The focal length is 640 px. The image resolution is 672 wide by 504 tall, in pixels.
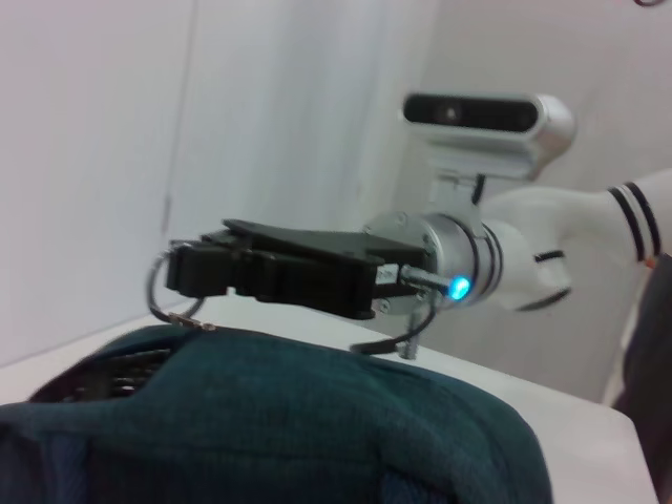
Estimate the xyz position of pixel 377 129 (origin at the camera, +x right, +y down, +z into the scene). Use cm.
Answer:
(11.1, -28.9, 147.0)

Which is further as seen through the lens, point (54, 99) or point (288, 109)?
point (288, 109)

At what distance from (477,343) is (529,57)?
81.5 cm

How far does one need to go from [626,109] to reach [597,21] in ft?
0.782

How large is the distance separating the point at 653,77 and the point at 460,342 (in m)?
0.878

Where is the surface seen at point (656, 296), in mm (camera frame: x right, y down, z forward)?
(591, 75, 1166)

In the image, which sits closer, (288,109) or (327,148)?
(288,109)

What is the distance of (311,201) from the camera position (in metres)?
1.199

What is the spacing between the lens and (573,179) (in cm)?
174.6

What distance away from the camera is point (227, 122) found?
82.5cm

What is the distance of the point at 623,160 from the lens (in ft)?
5.602

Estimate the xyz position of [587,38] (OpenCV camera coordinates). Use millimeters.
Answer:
(669, -563, 1674)

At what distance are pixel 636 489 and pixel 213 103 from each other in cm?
62.6

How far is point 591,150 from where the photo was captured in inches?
67.79

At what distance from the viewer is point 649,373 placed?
3.699 feet

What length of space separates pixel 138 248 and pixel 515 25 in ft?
4.455

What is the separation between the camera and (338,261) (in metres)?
0.323

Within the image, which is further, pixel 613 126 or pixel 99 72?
pixel 613 126

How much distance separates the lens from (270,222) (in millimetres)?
1047

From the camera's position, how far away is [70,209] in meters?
0.603

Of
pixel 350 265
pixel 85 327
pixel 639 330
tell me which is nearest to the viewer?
pixel 350 265

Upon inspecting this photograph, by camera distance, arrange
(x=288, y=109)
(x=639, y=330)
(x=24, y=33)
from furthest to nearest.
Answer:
1. (x=639, y=330)
2. (x=288, y=109)
3. (x=24, y=33)

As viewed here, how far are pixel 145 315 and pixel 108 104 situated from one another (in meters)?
0.272
